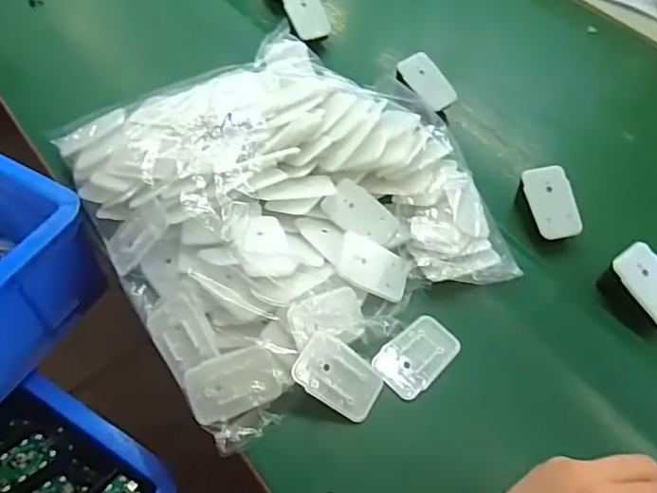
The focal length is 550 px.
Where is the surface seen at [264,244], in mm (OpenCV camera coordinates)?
(-52, -2, 446)

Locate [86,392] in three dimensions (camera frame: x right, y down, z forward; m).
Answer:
(-0.477, 0.289, 1.083)

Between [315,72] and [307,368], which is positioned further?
[315,72]

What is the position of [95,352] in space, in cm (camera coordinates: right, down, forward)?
(-46.5, 21.1, 109.5)

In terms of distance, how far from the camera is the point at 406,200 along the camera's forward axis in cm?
48.7

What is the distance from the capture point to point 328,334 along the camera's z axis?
42.2cm

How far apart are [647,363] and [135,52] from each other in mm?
655

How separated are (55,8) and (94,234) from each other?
1.175 ft

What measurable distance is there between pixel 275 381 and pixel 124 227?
19.9cm

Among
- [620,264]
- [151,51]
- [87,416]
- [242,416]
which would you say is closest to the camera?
[242,416]

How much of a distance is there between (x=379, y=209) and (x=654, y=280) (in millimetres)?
238

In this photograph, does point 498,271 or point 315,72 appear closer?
point 498,271

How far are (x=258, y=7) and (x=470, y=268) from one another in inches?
18.96

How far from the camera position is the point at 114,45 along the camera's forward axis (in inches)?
26.91

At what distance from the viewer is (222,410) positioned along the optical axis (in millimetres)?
407

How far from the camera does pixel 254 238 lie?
1.459 feet

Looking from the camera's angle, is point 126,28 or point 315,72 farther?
point 126,28

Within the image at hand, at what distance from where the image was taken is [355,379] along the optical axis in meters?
0.423

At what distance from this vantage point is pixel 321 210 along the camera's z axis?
49.3 centimetres

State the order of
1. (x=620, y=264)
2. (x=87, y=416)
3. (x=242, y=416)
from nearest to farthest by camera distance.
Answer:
(x=242, y=416), (x=620, y=264), (x=87, y=416)

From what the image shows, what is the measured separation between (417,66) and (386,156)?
0.546 ft

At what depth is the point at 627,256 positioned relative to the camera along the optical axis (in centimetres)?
46.1

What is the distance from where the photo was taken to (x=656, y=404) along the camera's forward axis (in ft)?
1.463
